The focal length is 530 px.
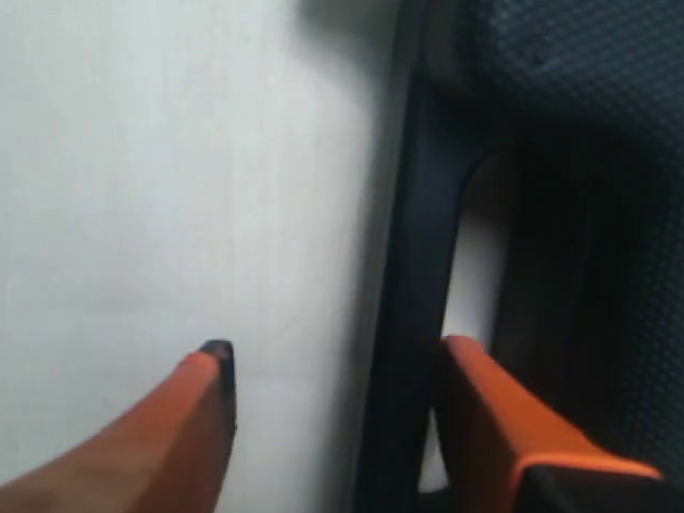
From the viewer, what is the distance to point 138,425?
0.080 meters

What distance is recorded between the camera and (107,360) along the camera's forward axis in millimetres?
143

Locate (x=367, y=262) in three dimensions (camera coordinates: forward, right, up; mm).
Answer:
(143, 7, -2)

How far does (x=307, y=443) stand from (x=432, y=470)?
0.035 meters

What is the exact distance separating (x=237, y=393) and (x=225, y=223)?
47mm

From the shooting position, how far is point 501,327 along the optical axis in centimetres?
14.7

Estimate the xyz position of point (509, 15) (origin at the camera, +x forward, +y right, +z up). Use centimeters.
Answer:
(8.7, 2.7, 4.0)

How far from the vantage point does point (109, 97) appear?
0.129m

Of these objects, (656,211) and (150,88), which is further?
(150,88)

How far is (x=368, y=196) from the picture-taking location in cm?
13.9

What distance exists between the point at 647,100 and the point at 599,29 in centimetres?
1.5

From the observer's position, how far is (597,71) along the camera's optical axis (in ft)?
0.299

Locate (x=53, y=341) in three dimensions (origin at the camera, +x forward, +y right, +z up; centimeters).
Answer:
(14.0, -7.4, -2.2)

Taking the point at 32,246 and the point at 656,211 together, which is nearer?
the point at 656,211

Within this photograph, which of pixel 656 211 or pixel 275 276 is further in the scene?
pixel 275 276

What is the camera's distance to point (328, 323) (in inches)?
5.73

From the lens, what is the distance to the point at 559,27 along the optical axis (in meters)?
0.088

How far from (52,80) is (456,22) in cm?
9.6

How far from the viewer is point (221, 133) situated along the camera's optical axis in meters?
0.133

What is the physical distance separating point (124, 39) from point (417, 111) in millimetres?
74
